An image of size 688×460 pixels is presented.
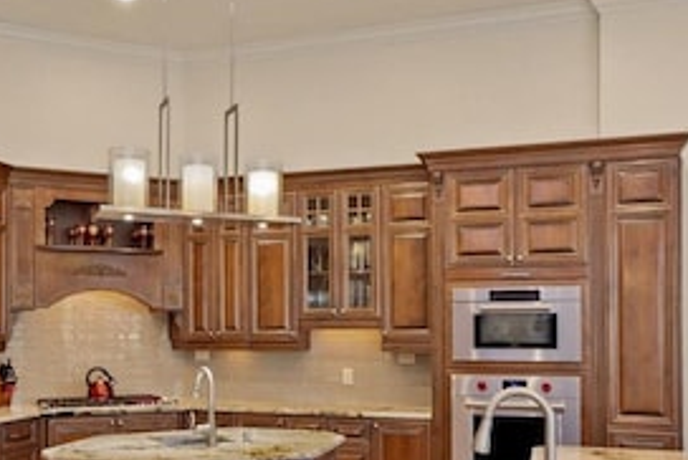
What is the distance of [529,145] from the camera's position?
17.3 feet

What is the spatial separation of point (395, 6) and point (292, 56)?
0.96m

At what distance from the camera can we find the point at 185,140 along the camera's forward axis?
6.48m

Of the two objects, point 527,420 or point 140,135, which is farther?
point 140,135

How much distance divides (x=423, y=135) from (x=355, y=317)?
1.40m

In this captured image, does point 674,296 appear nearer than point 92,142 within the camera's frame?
Yes

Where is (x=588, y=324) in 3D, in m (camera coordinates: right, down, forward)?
(1.43, 0.58, 4.99)

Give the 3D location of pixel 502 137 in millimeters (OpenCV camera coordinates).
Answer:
(1065, -608, 5940)

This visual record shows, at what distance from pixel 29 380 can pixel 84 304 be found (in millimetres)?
710

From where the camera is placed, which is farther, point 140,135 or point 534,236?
point 140,135

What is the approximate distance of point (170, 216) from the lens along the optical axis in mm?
3656

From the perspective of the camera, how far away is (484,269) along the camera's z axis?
5212 mm

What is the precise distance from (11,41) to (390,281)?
3.22 metres

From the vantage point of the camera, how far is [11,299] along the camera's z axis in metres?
5.47

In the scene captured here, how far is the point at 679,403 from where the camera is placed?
4853 millimetres

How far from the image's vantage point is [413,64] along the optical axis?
6.17 meters

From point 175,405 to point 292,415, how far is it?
2.87 feet

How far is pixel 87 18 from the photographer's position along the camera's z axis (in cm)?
579

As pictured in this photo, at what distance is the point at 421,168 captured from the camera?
18.9 feet

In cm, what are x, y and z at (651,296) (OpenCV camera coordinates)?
(176, 41, 495)

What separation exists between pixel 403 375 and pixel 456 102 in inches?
77.8
